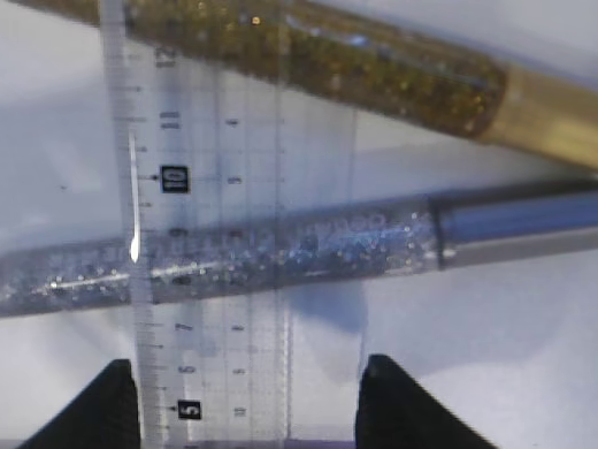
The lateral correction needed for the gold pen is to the right.
